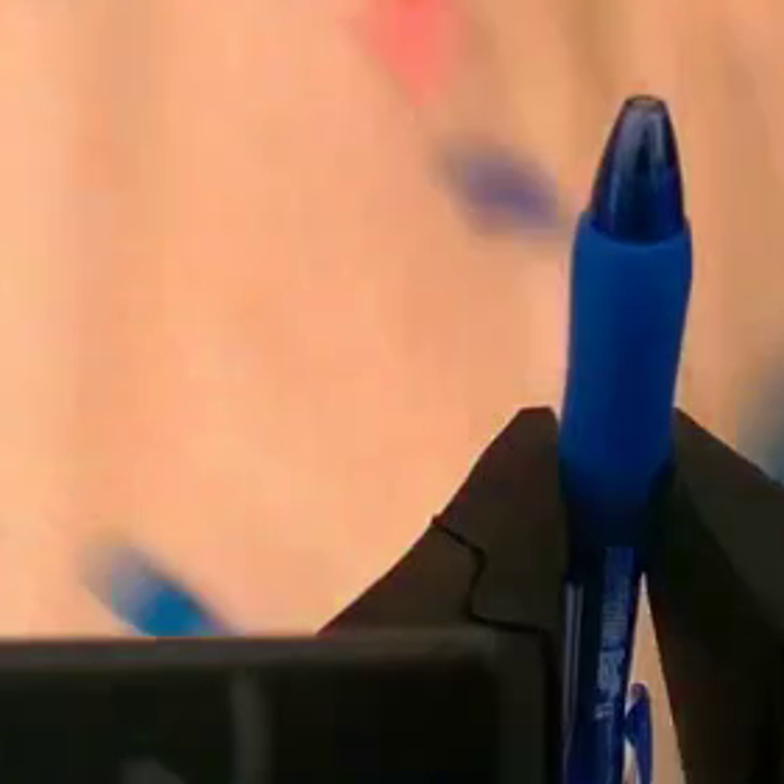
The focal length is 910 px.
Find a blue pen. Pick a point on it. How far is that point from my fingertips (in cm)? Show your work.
Where the fingertips would meet: pixel (604, 456), depth ≈ 11.0 cm
Blue pen: pixel (629, 266), depth ≈ 7.8 cm
Forward = object depth - fingertip depth = 7.8 - 11.0 = -3.2 cm
Right of the fingertips ≈ -0.1 cm
Down from the fingertips ≈ -2.2 cm
Total distance = sqrt(forward^2 + right^2 + down^2) = sqrt((-3.2)^2 + (-0.1)^2 + (-2.2)^2) = 3.9 cm
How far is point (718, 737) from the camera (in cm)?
7.3
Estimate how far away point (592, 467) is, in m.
0.085
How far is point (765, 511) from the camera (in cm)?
7.7
